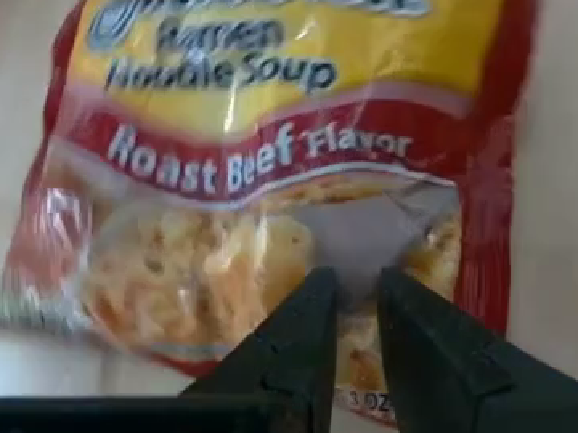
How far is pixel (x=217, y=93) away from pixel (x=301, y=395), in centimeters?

8.6

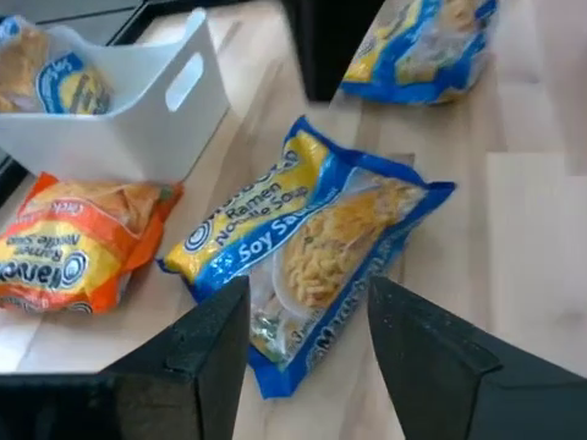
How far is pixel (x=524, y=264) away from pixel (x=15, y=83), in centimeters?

37.5

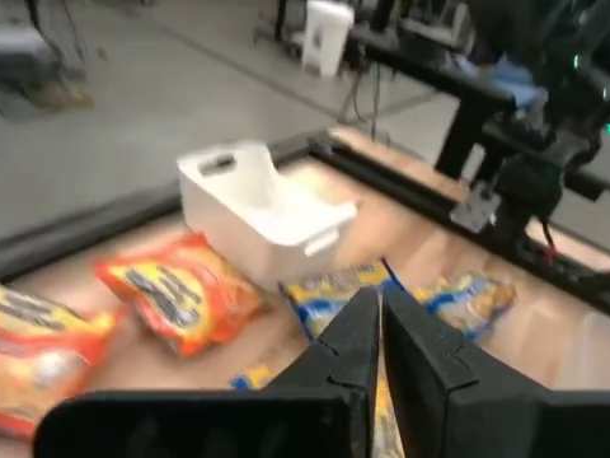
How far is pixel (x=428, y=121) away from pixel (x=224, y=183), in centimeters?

336.8

